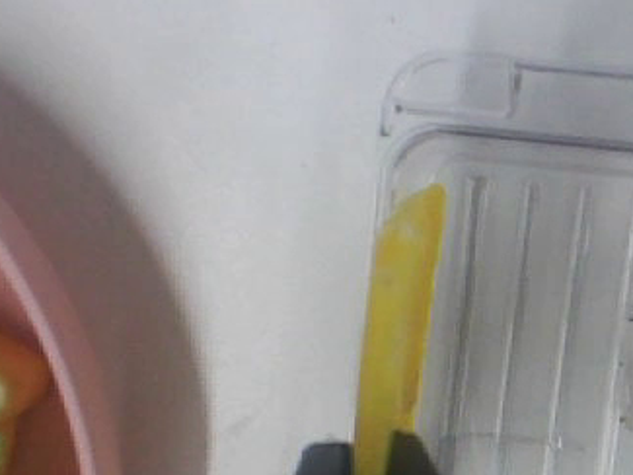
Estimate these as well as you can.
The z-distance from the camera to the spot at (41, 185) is 8.7 inches.
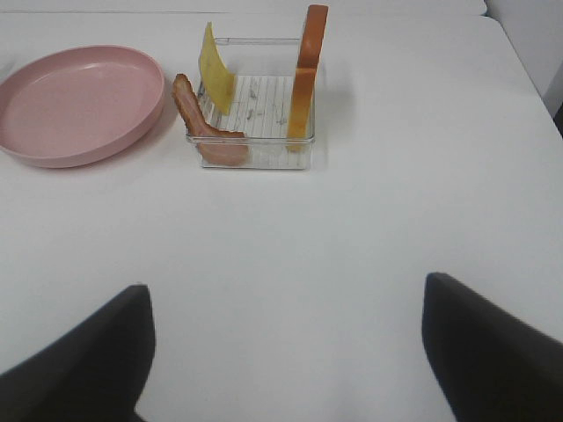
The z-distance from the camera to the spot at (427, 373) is 13.3 inches.
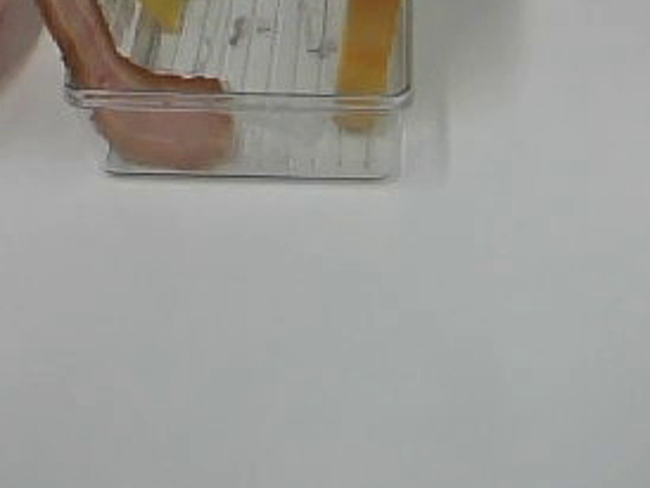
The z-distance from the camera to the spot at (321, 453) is 15.6 inches.
